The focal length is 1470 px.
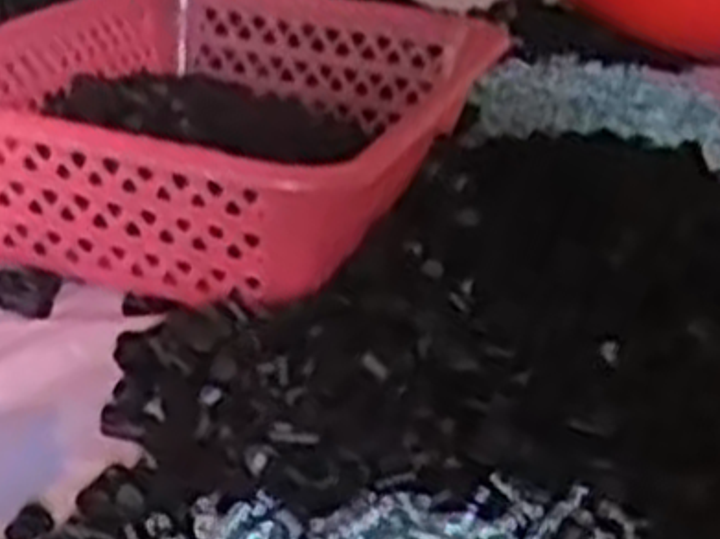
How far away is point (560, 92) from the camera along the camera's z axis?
88.7 cm

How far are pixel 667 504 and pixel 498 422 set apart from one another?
0.061 meters

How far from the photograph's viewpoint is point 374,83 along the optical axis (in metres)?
0.781

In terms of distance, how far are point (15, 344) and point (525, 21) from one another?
2.097 ft

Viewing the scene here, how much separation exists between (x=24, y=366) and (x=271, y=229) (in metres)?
0.106

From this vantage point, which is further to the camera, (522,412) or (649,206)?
(649,206)

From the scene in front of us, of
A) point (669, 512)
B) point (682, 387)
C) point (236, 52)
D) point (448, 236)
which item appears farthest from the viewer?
point (236, 52)

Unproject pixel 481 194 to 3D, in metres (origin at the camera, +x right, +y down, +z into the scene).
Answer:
(0.055, -0.034, 0.675)

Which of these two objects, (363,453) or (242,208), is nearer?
(363,453)

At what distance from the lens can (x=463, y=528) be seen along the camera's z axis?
43.1cm

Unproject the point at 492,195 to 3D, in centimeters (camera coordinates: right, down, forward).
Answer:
(5.9, -3.3, 67.0)

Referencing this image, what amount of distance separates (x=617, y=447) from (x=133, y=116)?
0.299 meters

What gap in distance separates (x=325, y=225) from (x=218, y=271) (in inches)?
1.84

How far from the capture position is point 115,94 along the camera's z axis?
2.281ft

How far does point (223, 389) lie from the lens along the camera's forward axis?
1.705ft

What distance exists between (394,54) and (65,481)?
0.365 m

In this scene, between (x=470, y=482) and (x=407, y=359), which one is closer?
(x=470, y=482)

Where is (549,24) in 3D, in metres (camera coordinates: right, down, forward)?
(0.134, -0.173, 1.069)

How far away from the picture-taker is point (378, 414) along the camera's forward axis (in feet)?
1.600

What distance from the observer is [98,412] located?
512 mm

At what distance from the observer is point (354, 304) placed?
0.586 meters

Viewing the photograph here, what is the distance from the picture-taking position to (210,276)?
0.574 meters

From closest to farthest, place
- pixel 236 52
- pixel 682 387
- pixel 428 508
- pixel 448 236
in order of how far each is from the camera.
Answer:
pixel 428 508
pixel 682 387
pixel 448 236
pixel 236 52
